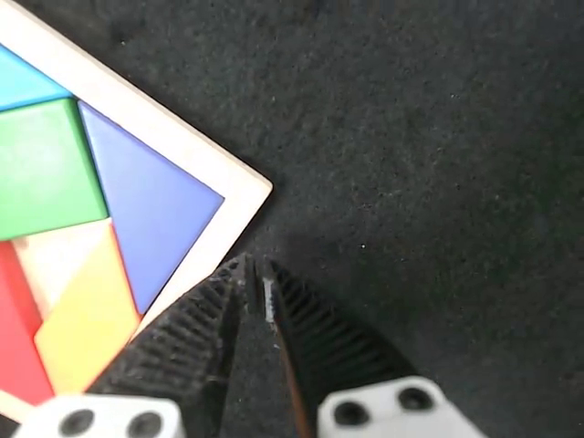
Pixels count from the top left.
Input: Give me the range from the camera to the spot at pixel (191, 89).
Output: About 0.122 m.
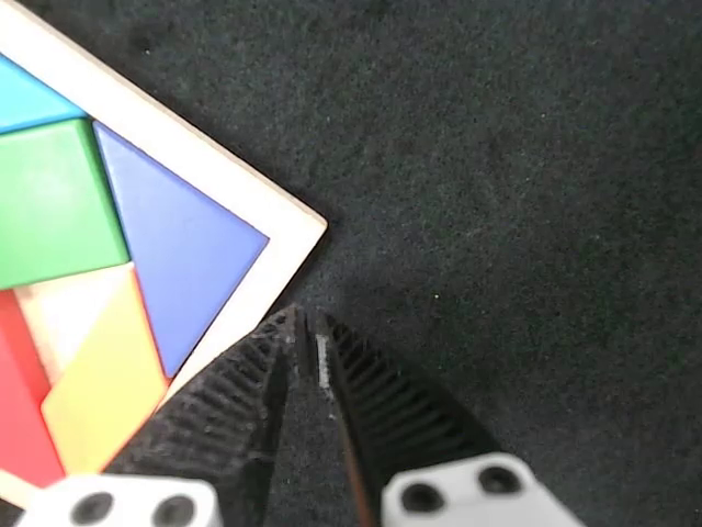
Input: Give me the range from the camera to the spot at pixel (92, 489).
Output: About 0.075 m.
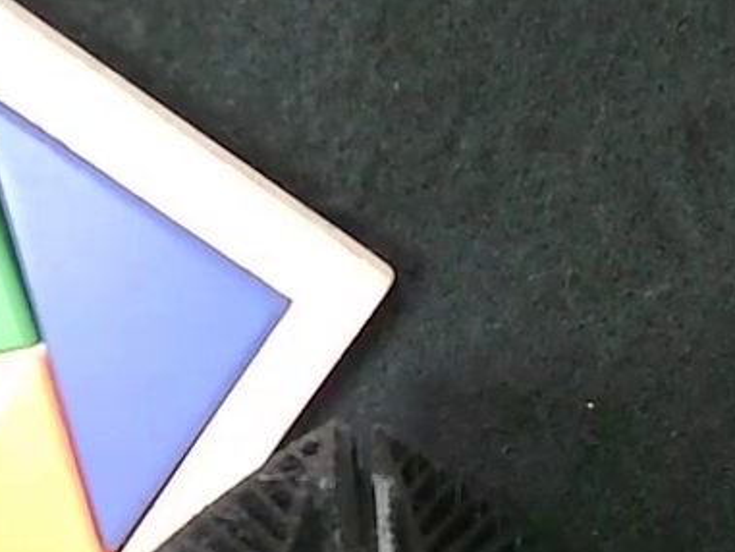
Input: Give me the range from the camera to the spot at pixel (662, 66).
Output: About 0.121 m.
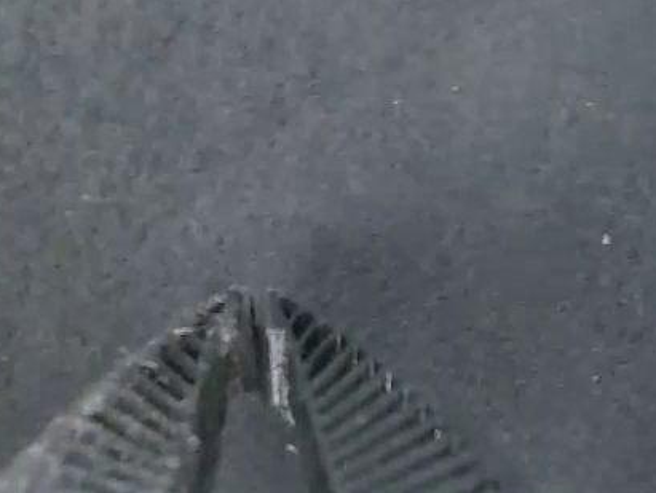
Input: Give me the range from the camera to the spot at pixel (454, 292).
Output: About 0.146 m.
